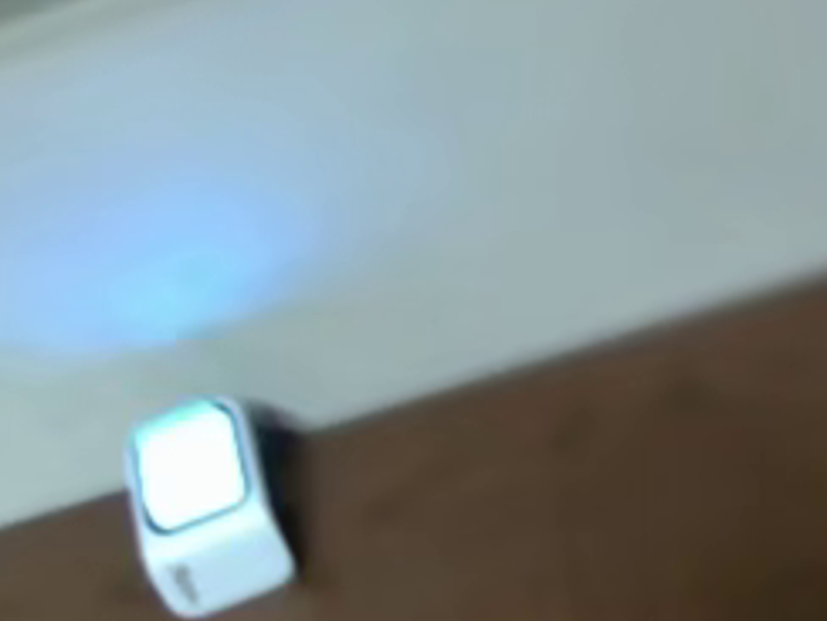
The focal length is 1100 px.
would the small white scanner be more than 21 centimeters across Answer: No
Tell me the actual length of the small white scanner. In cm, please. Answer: 14.2
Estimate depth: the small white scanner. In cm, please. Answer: 73.3
